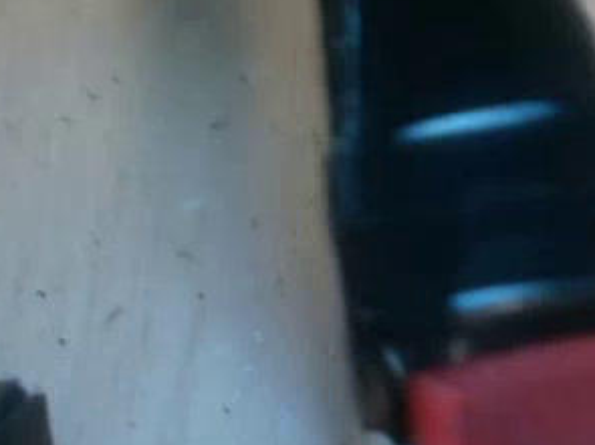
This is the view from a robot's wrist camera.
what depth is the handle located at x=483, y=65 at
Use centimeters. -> 13.6
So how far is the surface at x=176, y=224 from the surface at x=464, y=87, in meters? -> 0.144
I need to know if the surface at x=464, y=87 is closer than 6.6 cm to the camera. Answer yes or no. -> No.
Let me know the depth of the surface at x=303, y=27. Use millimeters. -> 285
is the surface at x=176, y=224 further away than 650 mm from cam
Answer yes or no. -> No.
